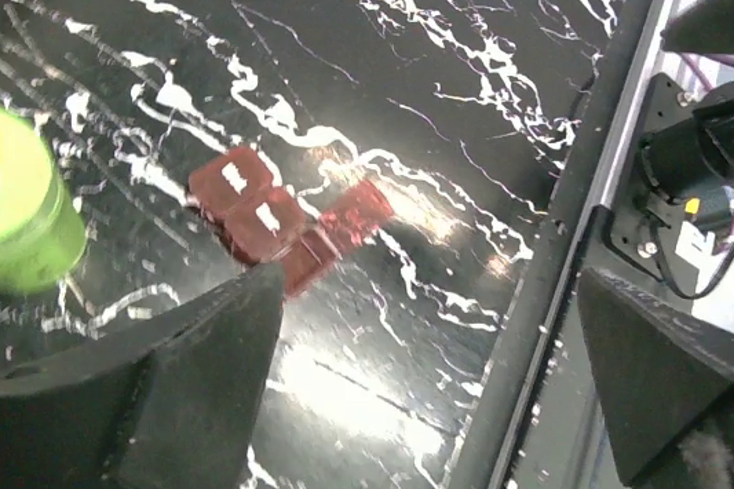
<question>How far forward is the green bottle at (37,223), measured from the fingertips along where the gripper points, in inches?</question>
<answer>Close to 1.3 in.</answer>
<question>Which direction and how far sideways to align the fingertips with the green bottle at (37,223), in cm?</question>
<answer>13.6 cm to the left, approximately.</answer>
